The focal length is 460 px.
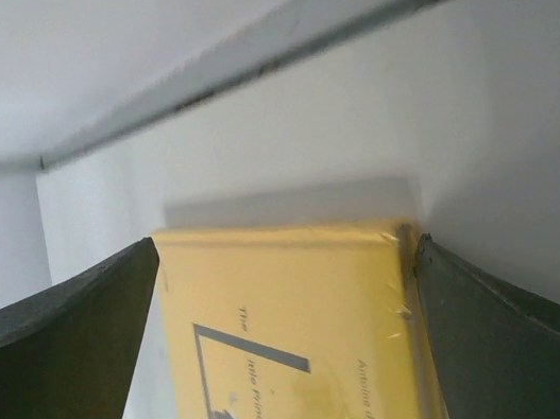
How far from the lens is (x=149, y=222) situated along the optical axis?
1.145ft

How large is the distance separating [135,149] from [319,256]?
0.756 ft

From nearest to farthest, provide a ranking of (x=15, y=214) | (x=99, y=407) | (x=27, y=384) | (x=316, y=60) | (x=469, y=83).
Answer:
(x=27, y=384) → (x=99, y=407) → (x=469, y=83) → (x=316, y=60) → (x=15, y=214)

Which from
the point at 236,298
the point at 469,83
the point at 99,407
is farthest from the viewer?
the point at 236,298

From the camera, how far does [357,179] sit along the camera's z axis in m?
0.170

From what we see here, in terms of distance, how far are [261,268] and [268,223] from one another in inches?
1.11

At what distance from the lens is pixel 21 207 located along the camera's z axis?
2.516 ft

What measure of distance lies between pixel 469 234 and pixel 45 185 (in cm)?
67.1

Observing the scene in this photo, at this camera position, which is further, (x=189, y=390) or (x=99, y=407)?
(x=189, y=390)

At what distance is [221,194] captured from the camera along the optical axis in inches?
10.00

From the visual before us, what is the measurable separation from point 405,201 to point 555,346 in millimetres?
85

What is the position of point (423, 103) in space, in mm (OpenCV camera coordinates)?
(45, -34, 143)

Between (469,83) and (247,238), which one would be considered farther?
(247,238)

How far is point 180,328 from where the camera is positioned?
27.7 centimetres

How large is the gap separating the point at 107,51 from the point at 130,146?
0.119 metres

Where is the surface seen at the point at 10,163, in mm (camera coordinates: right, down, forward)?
(-441, -75, 752)

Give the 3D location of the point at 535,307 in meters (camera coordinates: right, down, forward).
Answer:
(0.052, 0.020, 0.092)

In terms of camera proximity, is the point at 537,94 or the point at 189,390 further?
the point at 189,390

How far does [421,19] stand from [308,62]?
0.054m

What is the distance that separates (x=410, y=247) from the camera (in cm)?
14.8

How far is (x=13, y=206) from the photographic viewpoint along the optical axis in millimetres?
759

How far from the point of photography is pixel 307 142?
0.190 metres

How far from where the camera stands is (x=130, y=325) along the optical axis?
127mm
